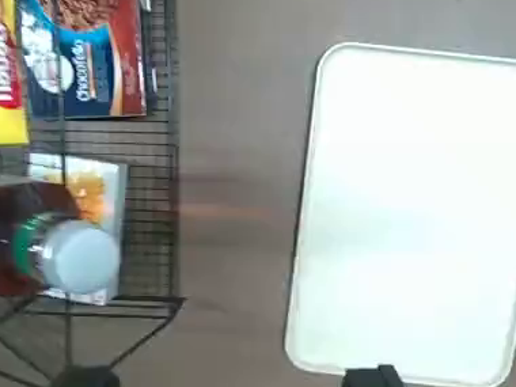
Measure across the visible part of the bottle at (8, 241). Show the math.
Physical size ≈ 7.7 cm
Edges: (4, 295), (13, 176)
Size in pixels = √((13 − 4)² + (295 − 176)²) = 119 px
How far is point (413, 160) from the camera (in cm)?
58.4
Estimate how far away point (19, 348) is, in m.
0.648
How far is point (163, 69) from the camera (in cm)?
57.8
